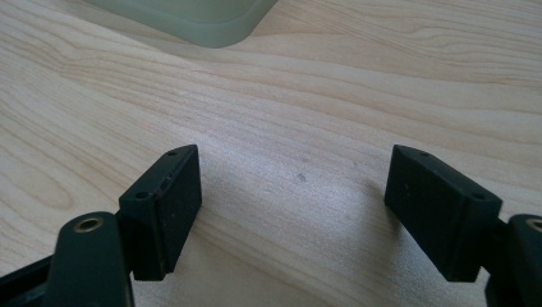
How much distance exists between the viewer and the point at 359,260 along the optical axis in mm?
95

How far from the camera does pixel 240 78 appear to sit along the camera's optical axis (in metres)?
0.134

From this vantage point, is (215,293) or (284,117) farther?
(284,117)

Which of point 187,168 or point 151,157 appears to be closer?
point 187,168

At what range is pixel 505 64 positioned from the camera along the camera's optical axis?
0.139 m

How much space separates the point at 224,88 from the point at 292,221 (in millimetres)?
69

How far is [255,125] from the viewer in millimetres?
121

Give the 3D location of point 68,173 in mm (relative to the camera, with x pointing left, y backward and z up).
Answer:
(81, -110, -8)

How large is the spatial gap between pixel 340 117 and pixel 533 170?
3.12 inches

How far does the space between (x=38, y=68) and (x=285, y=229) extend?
144mm

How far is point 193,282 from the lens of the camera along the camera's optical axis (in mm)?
92

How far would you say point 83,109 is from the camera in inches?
4.92

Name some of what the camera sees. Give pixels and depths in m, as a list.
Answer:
- pale green tray (192,15): 0.131 m

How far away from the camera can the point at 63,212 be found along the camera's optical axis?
0.103 metres

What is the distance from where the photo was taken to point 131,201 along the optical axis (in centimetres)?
6.2

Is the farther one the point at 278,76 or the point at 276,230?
the point at 278,76

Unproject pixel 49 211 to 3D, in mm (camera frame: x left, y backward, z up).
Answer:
(83, -103, -22)

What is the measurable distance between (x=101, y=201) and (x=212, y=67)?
7.8 centimetres
